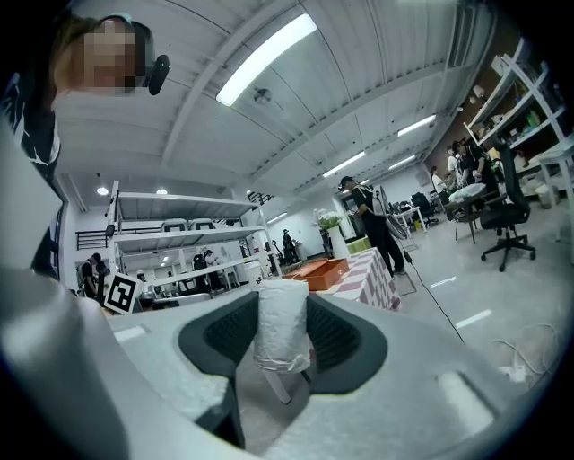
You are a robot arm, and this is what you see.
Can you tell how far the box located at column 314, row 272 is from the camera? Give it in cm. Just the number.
65.7

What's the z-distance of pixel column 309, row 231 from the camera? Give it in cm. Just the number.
511.7

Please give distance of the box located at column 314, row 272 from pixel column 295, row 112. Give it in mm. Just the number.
2390

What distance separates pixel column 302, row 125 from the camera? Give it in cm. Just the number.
211.9

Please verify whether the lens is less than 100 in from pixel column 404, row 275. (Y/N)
Y

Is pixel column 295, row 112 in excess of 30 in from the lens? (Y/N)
Y

